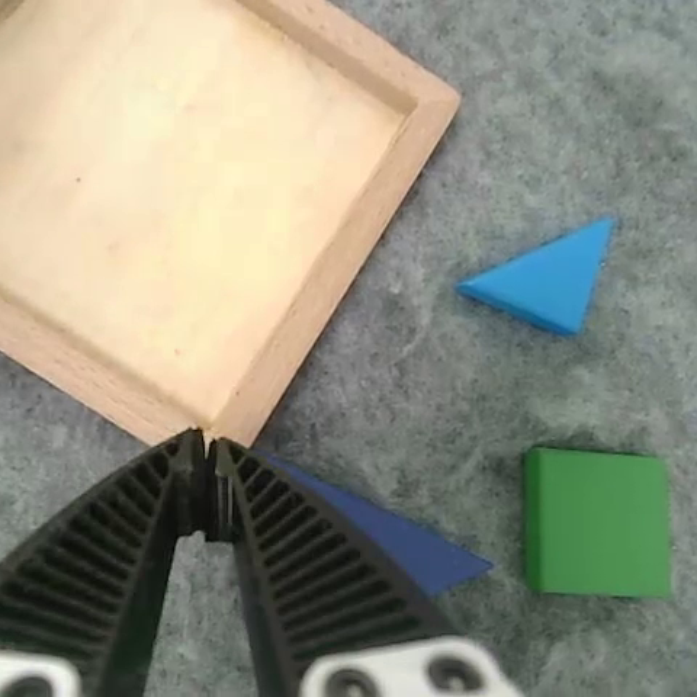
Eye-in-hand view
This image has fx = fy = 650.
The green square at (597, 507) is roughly 36 mm across.
